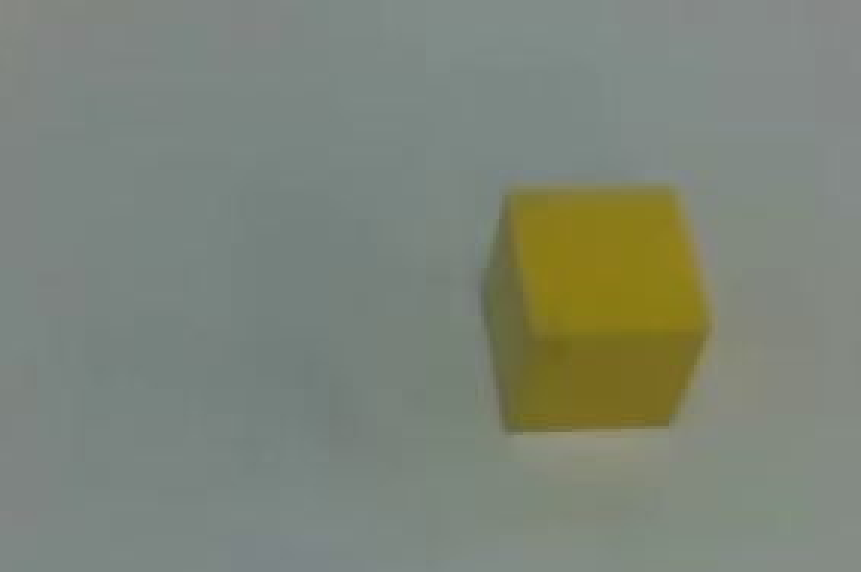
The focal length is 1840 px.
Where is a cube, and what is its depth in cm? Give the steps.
Position in the image: (594, 308)
Edges: (596, 190), (596, 430)
Size in pixels = 430 - 190 = 240 px
Actual size ≈ 5.2 cm
Distance = focal length · actual size / size in pixels = 1840 · 5.2 / 240 = 39.9 cm
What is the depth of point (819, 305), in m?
0.429
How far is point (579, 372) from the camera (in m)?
0.378
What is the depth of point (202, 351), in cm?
40.3
